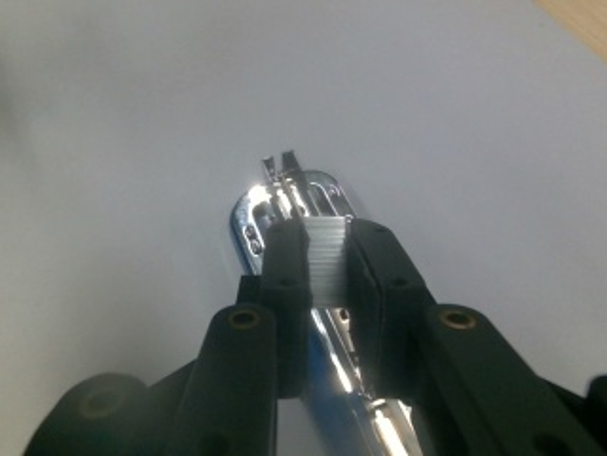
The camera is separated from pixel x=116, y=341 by 7.0 in.
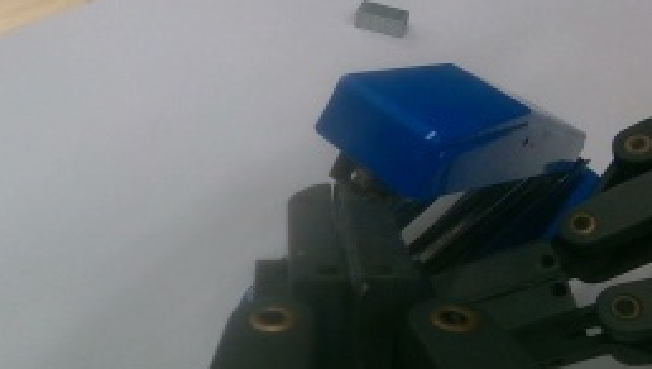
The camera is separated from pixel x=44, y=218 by 7.0 in.
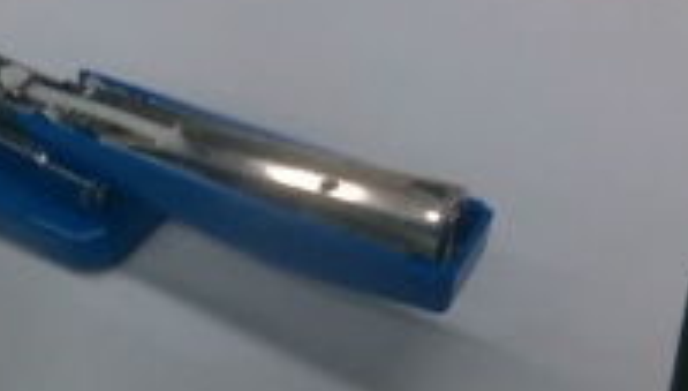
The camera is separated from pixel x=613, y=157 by 9.0 in.
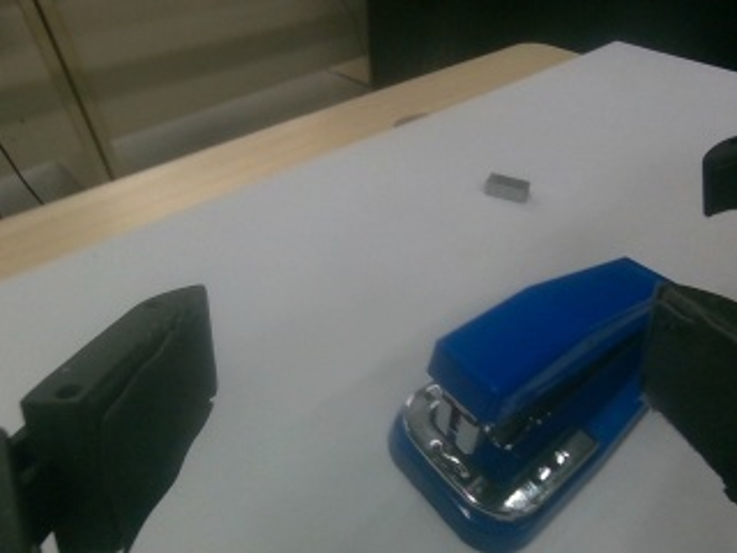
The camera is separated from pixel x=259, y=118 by 59.9 in.
